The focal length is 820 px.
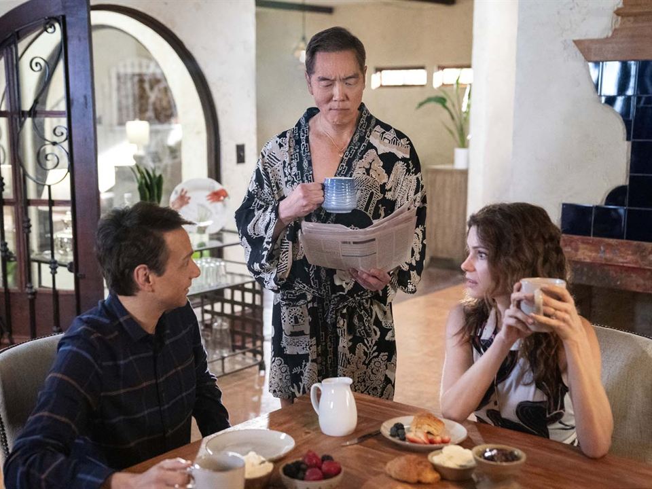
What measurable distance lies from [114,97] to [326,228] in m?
7.59

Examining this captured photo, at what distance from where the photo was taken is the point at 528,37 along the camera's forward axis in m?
3.33

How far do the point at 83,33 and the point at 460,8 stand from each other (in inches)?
240

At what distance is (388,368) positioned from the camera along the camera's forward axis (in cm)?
214

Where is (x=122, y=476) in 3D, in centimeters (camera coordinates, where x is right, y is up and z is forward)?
(-33, -38, 133)

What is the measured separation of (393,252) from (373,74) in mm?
7381

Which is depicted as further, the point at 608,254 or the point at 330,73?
the point at 608,254

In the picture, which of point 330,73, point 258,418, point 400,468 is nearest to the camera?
point 400,468

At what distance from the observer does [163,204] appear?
8.00m

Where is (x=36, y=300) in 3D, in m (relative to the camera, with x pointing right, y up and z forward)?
(-1.27, -0.25, 3.56)

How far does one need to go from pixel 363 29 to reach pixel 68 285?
20.9 ft

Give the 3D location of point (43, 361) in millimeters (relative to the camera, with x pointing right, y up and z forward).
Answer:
(-600, -248, 1724)

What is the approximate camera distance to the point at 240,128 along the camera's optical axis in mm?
4735

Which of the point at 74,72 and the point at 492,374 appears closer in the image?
the point at 492,374

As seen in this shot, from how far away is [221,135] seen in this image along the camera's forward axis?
4.65m

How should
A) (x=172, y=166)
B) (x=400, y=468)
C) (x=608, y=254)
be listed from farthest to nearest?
(x=172, y=166)
(x=608, y=254)
(x=400, y=468)

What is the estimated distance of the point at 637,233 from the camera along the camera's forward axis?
3.12m

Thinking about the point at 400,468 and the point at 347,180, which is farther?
the point at 347,180

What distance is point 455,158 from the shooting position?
7529 millimetres

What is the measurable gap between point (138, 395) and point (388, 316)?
76cm

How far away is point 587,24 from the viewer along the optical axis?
3181 mm

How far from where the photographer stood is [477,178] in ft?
21.4

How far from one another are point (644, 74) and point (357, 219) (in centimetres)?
154
